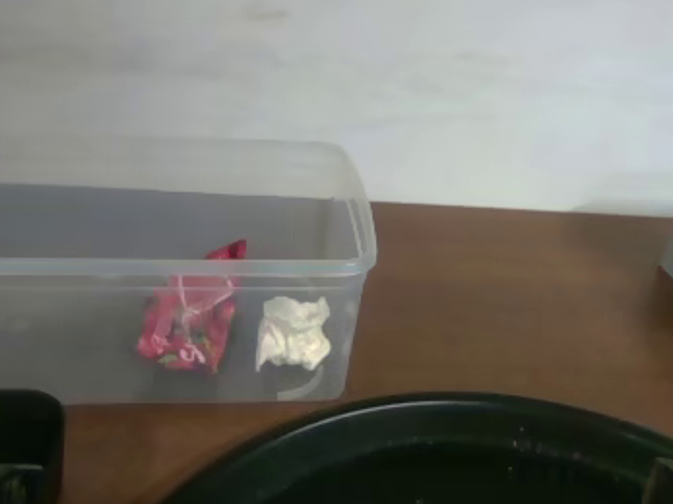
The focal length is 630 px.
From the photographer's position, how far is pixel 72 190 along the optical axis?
46.1 cm

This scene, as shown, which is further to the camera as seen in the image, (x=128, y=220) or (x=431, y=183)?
(x=431, y=183)

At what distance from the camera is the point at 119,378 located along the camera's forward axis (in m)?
0.332

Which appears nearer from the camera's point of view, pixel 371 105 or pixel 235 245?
pixel 235 245

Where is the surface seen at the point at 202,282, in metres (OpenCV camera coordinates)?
(-0.063, 0.014, 0.297)

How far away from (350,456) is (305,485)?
3.0 cm

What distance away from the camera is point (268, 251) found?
19.30 inches

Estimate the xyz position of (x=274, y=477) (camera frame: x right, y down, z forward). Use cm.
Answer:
(-3.0, 11.0, 30.2)

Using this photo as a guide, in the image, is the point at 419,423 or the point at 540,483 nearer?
the point at 540,483

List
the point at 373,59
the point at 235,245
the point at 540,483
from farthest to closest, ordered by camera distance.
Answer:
the point at 373,59 → the point at 235,245 → the point at 540,483

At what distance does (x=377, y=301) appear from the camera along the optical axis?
0.465 meters

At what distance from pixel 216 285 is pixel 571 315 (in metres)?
0.286

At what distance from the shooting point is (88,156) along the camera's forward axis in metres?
0.452

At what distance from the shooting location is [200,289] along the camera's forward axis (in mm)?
300

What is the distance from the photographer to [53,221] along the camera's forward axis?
46.9 centimetres

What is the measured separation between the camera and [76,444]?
0.321 metres

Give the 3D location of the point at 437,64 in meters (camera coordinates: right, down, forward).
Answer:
(0.092, -0.170, 0.578)

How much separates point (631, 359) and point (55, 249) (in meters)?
0.422

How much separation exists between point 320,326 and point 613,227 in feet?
1.306

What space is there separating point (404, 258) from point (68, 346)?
287 mm

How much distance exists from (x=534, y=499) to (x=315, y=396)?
0.127m

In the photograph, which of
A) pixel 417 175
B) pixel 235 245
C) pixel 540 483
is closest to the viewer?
pixel 540 483

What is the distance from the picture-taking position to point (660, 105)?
23.68 inches
